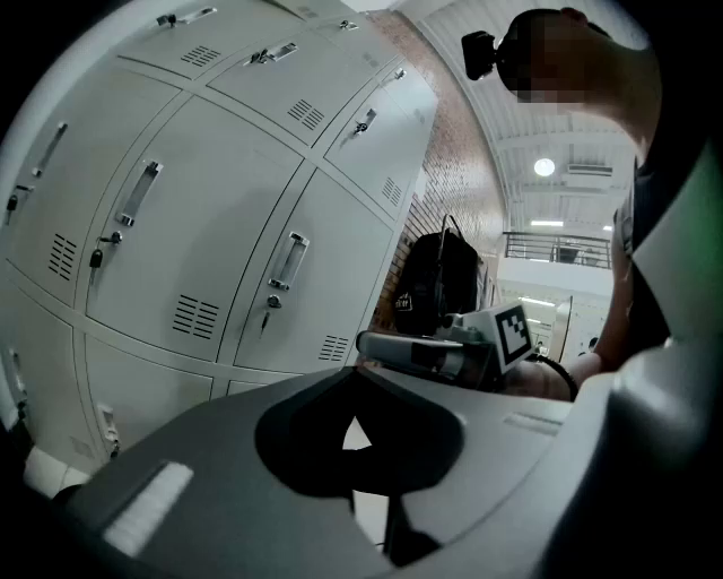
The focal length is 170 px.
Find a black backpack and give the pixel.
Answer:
(441,277)

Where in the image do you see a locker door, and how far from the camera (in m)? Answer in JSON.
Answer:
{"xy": [305, 273], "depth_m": 0.319}

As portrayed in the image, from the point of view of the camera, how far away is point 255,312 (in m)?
0.27

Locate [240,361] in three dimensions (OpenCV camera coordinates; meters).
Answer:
(-0.220, 0.131, 0.256)

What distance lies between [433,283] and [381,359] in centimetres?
85.6

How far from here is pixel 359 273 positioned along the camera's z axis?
407 mm

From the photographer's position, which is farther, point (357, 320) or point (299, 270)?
point (357, 320)

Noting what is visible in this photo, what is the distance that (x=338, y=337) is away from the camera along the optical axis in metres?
0.39

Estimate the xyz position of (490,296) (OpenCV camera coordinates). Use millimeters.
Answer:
(1094, 68, 1247)

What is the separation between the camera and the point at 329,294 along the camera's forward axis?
1.183 ft

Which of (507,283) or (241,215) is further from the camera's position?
(507,283)

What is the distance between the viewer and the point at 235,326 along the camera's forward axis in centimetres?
24.7

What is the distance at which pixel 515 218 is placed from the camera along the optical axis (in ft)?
12.18

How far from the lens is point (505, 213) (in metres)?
3.92

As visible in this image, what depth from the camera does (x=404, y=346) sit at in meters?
0.15

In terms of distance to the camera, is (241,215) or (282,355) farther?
(282,355)

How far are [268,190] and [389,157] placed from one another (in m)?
0.36

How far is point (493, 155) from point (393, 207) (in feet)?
17.20

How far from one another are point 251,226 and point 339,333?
0.29m
